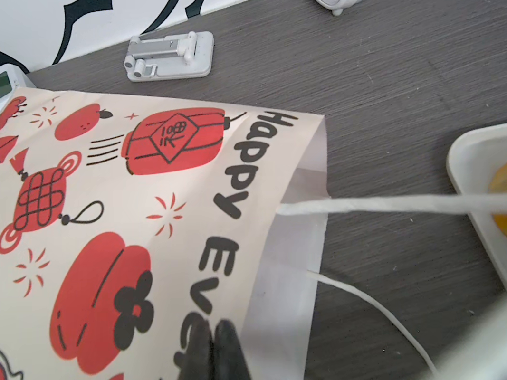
Aligning the TCP with the paper bag @ column 89, row 233 requires a shift to the left.
The forward offset of the paper bag @ column 89, row 233 from the gripper's fingertips along the tool axis is 71 mm.
